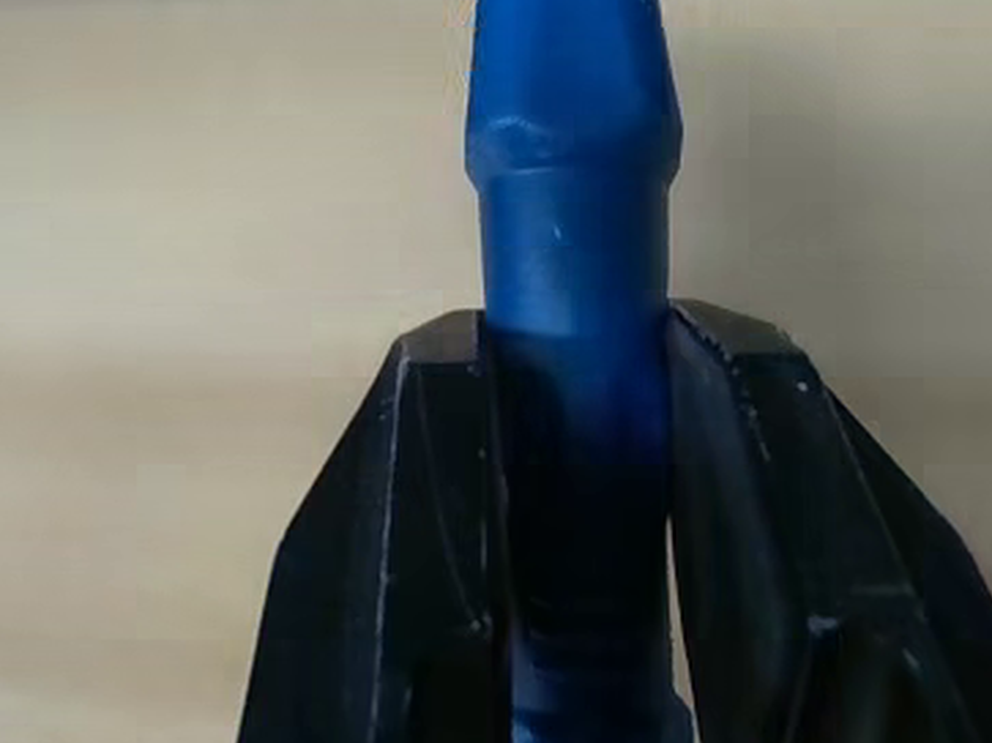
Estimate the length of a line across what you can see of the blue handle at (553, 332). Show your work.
Physical size: about 1.5 cm
Edge pixels: (487, 334), (662, 331)
Size in the image = sqrt((662 - 487)^2 + (334 - 331)^2) = 175 px
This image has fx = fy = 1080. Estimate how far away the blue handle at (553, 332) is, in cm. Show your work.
Distance = focal length * physical size / size in the image = 1080 * 1.5 / 175 = 9.3 cm
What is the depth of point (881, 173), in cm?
19.6
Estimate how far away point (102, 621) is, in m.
0.17
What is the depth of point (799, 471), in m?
0.07
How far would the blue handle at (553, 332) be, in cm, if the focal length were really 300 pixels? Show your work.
Distance = focal length * physical size / size in the image = 300 * 1.5 / 175 = 2.6 cm
